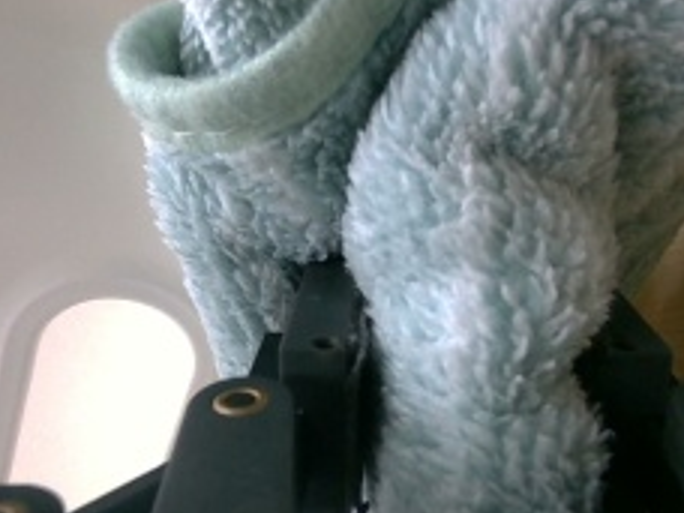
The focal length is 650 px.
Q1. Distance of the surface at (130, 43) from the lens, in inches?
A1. Approx. 3.4 in.

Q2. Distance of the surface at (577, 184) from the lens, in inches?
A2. Approx. 2.7 in.

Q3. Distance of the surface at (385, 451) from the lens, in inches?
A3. Approx. 2.9 in.

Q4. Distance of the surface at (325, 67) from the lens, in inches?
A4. Approx. 3.0 in.

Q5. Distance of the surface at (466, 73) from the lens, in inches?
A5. Approx. 2.7 in.

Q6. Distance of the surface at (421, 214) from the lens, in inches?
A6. Approx. 2.8 in.

